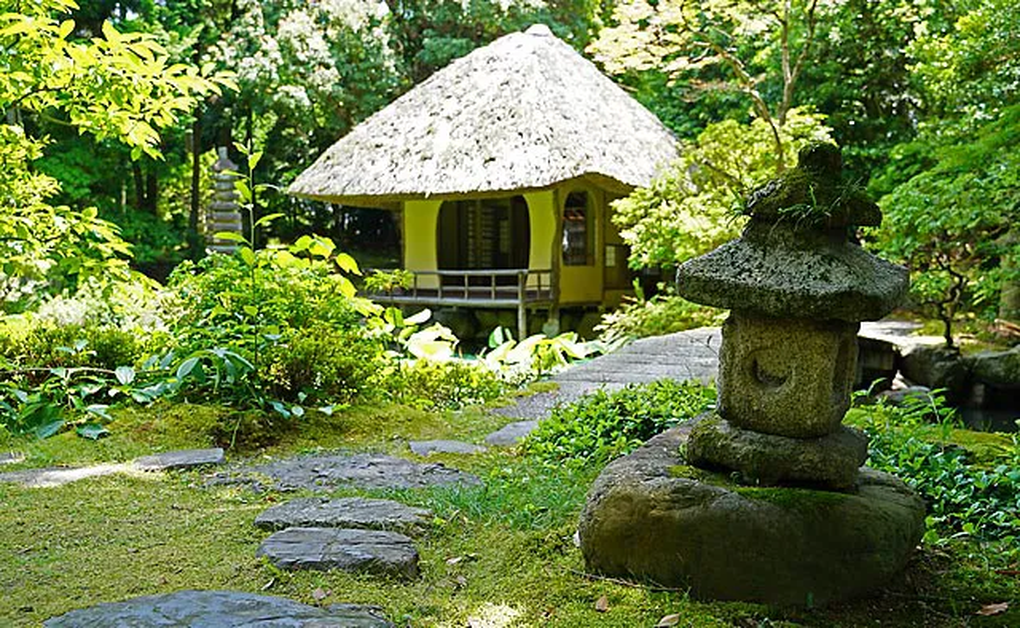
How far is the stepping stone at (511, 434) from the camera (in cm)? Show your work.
Endpoints: (491, 445), (536, 420)
Actual size: about 35.1 cm
Size in pixels = sqrt((536 - 491)^2 + (445 - 420)^2) = 51 px
Focal length: about 830 px
Distance = focal length * actual size / size in pixels = 830 * 35.1 / 51 = 571.2 cm
